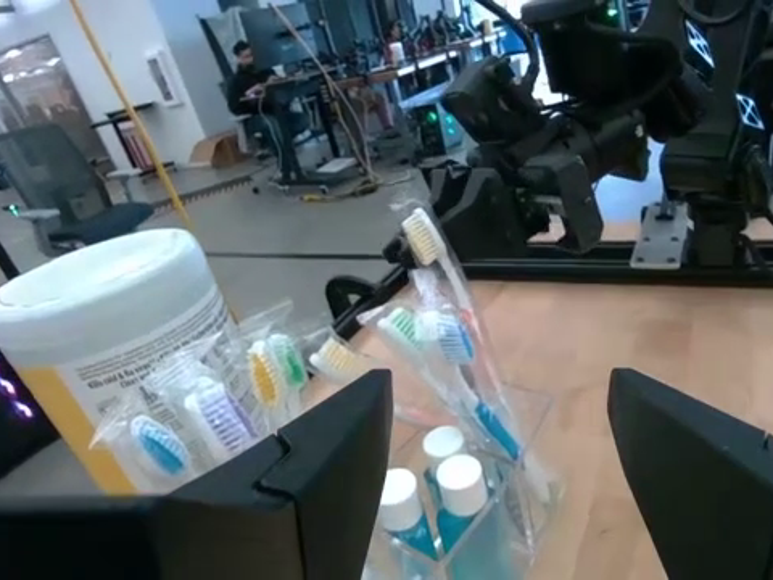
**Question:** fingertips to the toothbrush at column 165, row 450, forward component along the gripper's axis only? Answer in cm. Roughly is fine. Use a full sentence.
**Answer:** Counting only the direction the gripper points, the toothbrush at column 165, row 450 is ahead of the jaw tips by 8 cm.

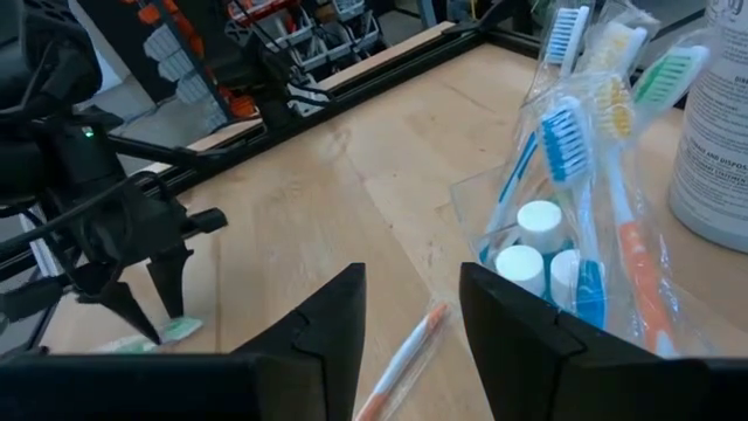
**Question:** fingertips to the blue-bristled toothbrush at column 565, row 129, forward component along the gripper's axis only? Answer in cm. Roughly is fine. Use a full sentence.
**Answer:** Counting only the direction the gripper points, the blue-bristled toothbrush at column 565, row 129 is ahead of the jaw tips by 5 cm.

